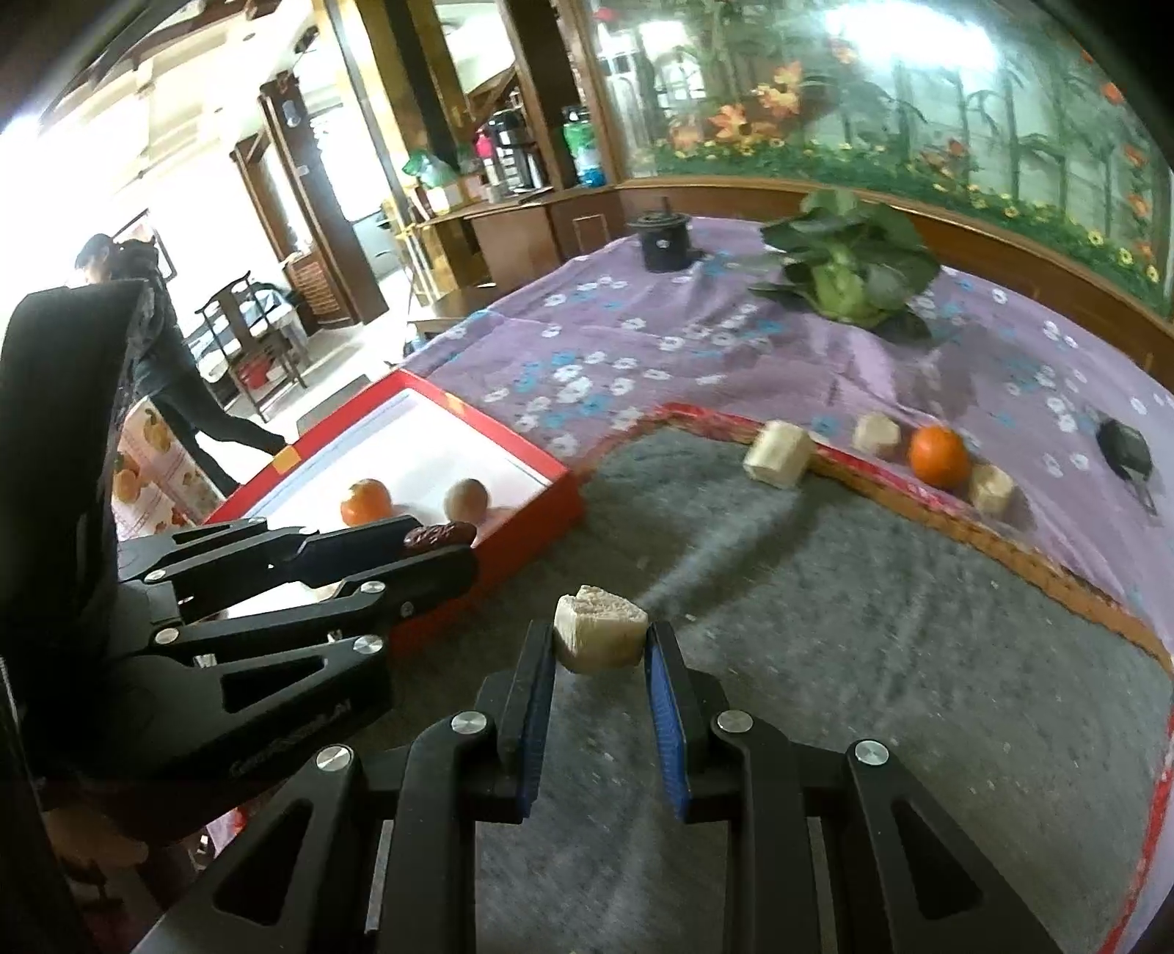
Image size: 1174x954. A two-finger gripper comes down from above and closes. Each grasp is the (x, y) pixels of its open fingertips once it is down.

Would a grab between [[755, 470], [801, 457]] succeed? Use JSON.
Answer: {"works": false, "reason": "too_narrow"}

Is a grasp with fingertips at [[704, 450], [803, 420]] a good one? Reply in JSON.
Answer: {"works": false, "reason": "misses"}

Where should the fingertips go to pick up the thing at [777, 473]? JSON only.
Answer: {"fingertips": [[723, 481], [828, 448]]}

